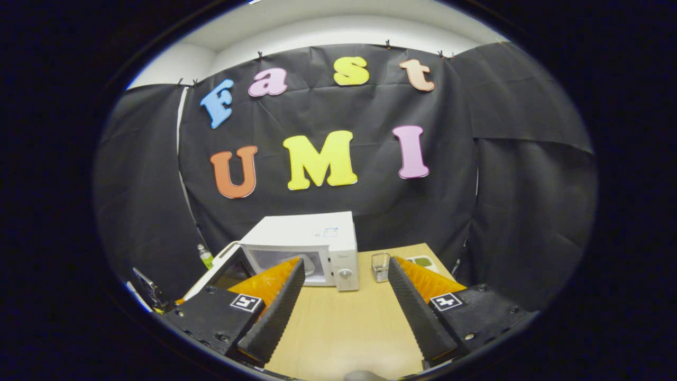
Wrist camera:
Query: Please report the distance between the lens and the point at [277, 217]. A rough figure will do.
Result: 76 centimetres
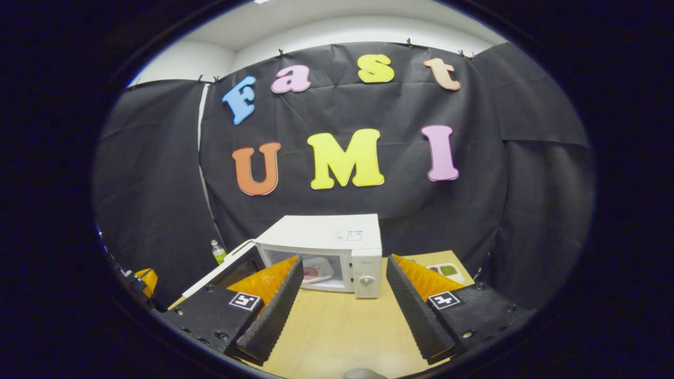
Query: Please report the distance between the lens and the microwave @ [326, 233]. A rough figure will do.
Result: 55 centimetres
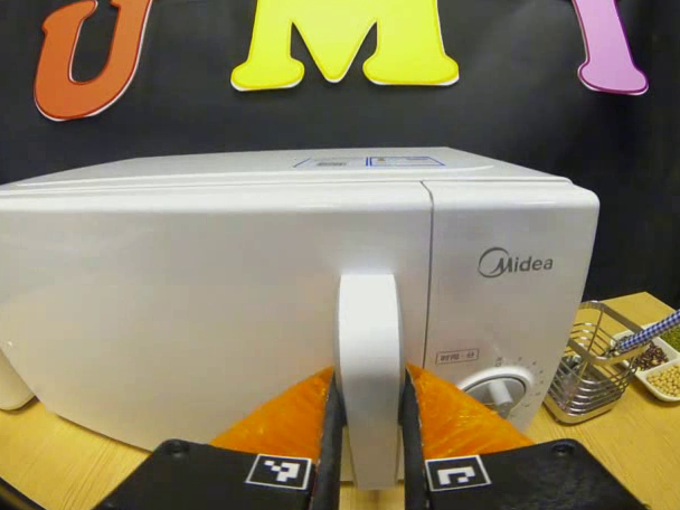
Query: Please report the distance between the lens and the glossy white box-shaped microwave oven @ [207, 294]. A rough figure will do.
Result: 14 centimetres
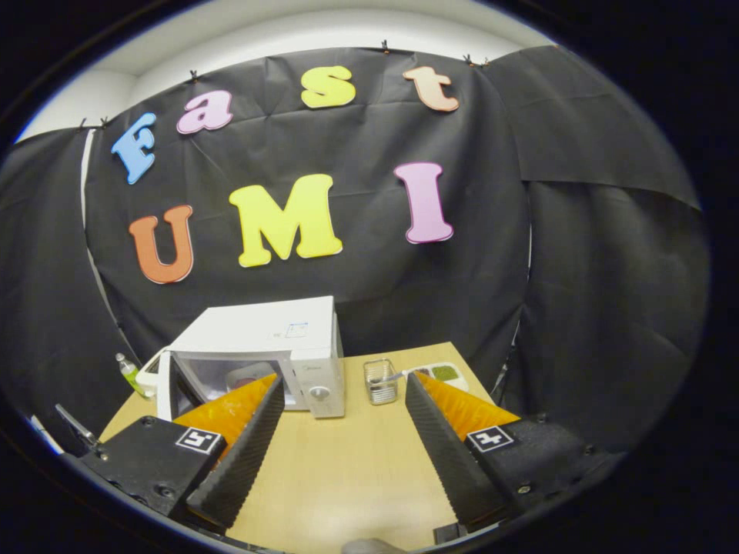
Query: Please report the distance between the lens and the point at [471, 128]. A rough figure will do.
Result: 71 centimetres
